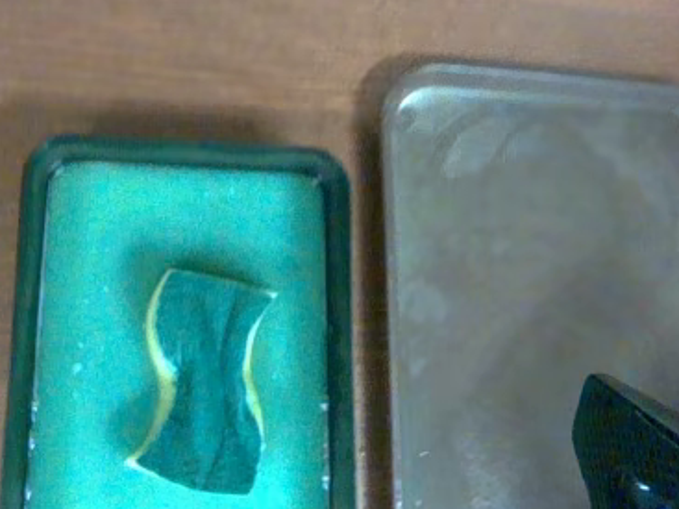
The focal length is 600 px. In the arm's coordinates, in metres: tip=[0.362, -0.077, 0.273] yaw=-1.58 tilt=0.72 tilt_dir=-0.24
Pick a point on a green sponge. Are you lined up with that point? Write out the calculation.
Green sponge: at (202, 446)
Going straight down, the gripper lands at: (192, 365)
Gap right in the picture ≈ 0.007 m
Gap up in the picture ≈ -0.044 m
Picture right, in the arm's axes = (cos(yaw), sin(yaw)) = (cos(-1.58), sin(-1.58)) = (-0.009, -1.000)
Picture up, in the arm's axes = (-sin(yaw), cos(yaw)) = (1.000, -0.009)
Move = gap right * picture right + gap up * picture up = 0.007 * (-0.009, -1.000) + (-0.044) * (1.000, -0.009) = (-0.044, -0.007) m
Goal = tip + move = (0.362, -0.077) + (-0.044, -0.007) = (0.318, -0.084) m
Distance to move = sqrt((-0.044)^2 + (-0.007)^2) = 0.045 m
Lined up (within 0.02 m)? 0.045 >= 0.02, so no
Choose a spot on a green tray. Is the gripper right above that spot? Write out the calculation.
Green tray: at (67, 150)
Going straight down, the gripper lands at: (192, 365)
Gap right in the picture ≈ -0.079 m
Gap up in the picture ≈ 0.122 m
Picture right, in the arm's axes = (cos(yaw), sin(yaw)) = (cos(-1.58), sin(-1.58)) = (-0.009, -1.000)
Picture up, in the arm's axes = (-sin(yaw), cos(yaw)) = (1.000, -0.009)
Move = gap right * picture right + gap up * picture up = -0.079 * (-0.009, -1.000) + 0.122 * (1.000, -0.009) = (0.123, 0.078) m
Goal = tip + move = (0.362, -0.077) + (0.123, 0.078) = (0.485, 0.001) m
Distance to move = sqrt(0.123^2 + 0.078^2) = 0.146 m
Lined up (within 0.02 m)? 0.146 >= 0.02, so no
